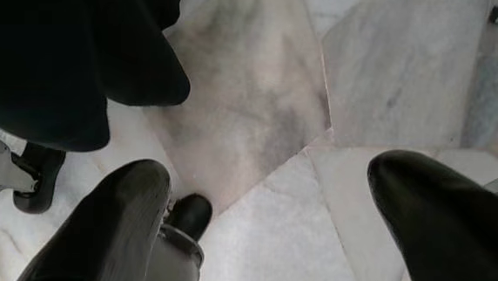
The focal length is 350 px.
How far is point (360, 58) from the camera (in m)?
0.634
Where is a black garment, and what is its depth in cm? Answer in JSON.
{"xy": [440, 216], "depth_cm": 7.2}
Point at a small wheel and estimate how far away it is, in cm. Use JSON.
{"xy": [191, 213], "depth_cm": 60.8}
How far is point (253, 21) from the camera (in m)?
0.630
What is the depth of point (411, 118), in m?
0.641
